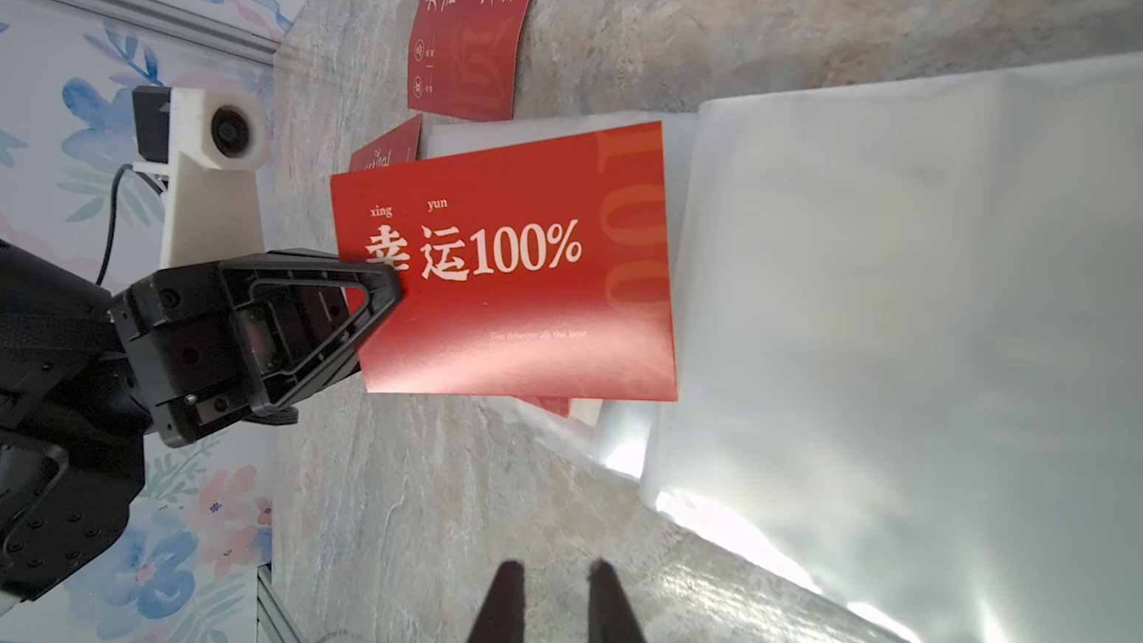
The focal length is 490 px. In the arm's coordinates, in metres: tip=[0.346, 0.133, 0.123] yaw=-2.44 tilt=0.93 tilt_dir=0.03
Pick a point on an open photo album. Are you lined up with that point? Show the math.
Open photo album: pixel (960, 247)
Spot straight below the gripper: (783, 486)
Gap right in the image ≈ 0.049 m
Gap up in the image ≈ 0.069 m
Image right, in the arm's axes = (cos(yaw), sin(yaw)) = (cos(-2.44), sin(-2.44)) = (-0.764, -0.645)
Image up, in the arm's axes = (-sin(yaw), cos(yaw)) = (0.645, -0.764)
Move = gap right × image right + gap up × image up = 0.049 × (-0.764, -0.645) + 0.069 × (0.645, -0.764) = (0.007, -0.084) m
Goal = tip + move = (0.346, 0.133) + (0.007, -0.084) = (0.353, 0.049) m
Distance to move = √(0.007² + (-0.084)²) = 0.084 m
Lined up (within 0.02 m)? 0.084 ≥ 0.02, so no
